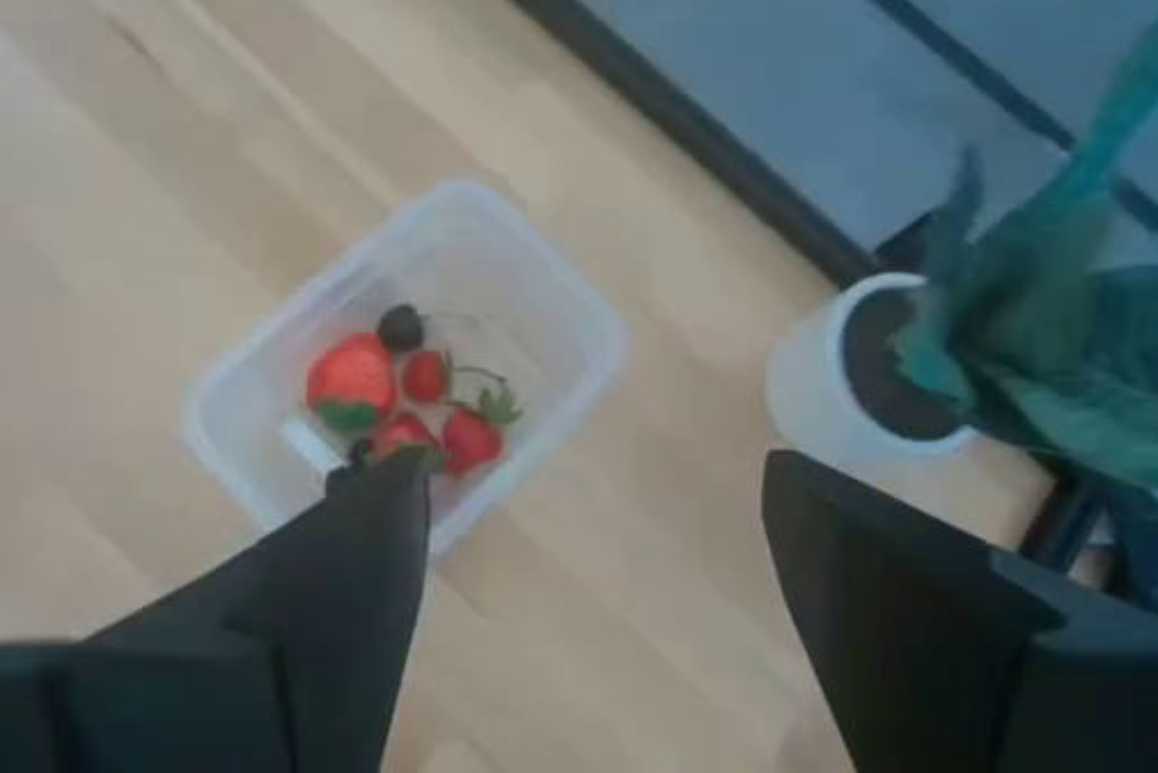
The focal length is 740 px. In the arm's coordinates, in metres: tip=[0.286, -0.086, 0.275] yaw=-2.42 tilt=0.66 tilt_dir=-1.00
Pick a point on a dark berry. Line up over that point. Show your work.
Dark berry: at (404, 324)
Where the gripper would land: (498, 552)
Error right in the picture ~ -0.055 m
Error up in the picture ~ 0.116 m
Picture right, in the arm's axes = (cos(yaw), sin(yaw)) = (cos(-2.42), sin(-2.42)) = (-0.751, -0.661)
Picture up, in the arm's axes = (-sin(yaw), cos(yaw)) = (0.661, -0.751)
Move = error right * picture right + error up * picture up = -0.055 * (-0.751, -0.661) + 0.116 * (0.661, -0.751) = (0.118, -0.051) m
Target = tip + move = (0.286, -0.086) + (0.118, -0.051) = (0.404, -0.137) m
Length of the move = sqrt(0.118**2 + (-0.051)**2) = 0.129 m
Lined up to begin with (within 0.02 m)? 0.129 >= 0.02, so no
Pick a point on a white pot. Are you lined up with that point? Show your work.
White pot: at (890, 372)
Where the gripper would land: (498, 552)
Error right in the picture ~ 0.196 m
Error up in the picture ~ 0.089 m
Picture right, in the arm's axes = (cos(yaw), sin(yaw)) = (cos(-2.42), sin(-2.42)) = (-0.751, -0.661)
Picture up, in the arm's axes = (-sin(yaw), cos(yaw)) = (0.661, -0.751)
Move = error right * picture right + error up * picture up = 0.196 * (-0.751, -0.661) + 0.089 * (0.661, -0.751) = (-0.088, -0.196) m
Target = tip + move = (0.286, -0.086) + (-0.088, -0.196) = (0.198, -0.282) m
Length of the move = sqrt((-0.088)**2 + (-0.196)**2) = 0.215 m
Lined up (within 0.02 m)? 0.215 >= 0.02, so no
